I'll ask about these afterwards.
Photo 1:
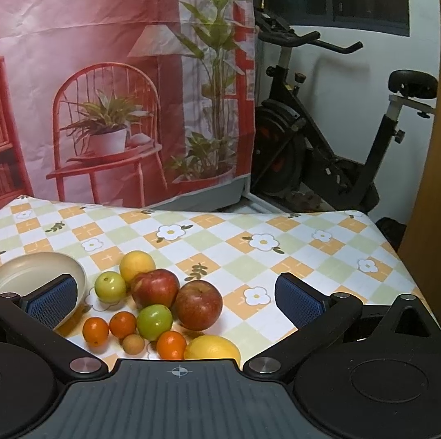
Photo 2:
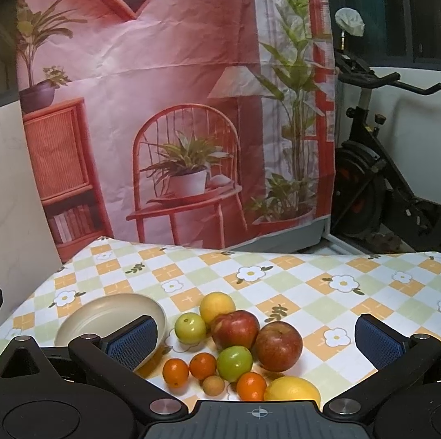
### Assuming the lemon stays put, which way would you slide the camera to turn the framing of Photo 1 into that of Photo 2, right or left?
Left

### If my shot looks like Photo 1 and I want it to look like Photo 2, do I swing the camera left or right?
Left

